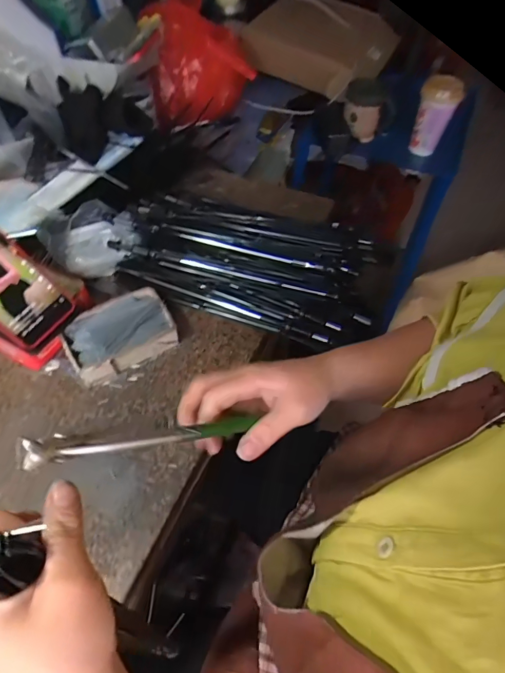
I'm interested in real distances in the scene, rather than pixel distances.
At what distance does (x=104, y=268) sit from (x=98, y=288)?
0.105 feet

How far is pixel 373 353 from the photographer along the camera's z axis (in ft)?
1.209

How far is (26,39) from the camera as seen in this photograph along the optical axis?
28.62 inches

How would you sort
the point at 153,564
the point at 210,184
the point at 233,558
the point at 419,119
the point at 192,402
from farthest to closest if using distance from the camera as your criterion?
the point at 233,558 → the point at 419,119 → the point at 210,184 → the point at 153,564 → the point at 192,402

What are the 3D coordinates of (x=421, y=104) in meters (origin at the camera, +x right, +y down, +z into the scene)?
(0.348, -0.476, 0.841)

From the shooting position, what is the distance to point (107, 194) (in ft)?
2.201

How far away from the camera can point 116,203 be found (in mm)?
674

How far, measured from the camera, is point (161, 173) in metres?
0.782

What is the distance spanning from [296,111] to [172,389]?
81.7 centimetres

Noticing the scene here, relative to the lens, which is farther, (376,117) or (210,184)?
(376,117)

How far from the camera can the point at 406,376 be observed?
37.4 centimetres

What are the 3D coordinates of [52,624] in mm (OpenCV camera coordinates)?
(-88, 126, 180)

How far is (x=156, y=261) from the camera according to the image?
1.867 ft

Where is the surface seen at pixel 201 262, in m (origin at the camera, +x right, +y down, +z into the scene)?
(-0.070, -0.102, 0.565)

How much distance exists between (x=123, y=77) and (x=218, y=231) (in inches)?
16.03

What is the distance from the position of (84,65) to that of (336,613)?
825 mm

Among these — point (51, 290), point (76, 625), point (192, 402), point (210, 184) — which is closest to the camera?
point (76, 625)

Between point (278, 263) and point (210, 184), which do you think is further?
point (210, 184)

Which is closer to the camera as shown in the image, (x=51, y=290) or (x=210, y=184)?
(x=51, y=290)

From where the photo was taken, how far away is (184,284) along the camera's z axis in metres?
0.565

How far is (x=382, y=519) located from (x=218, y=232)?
43.2cm

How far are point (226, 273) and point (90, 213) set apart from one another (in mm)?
235

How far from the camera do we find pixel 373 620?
0.219 metres
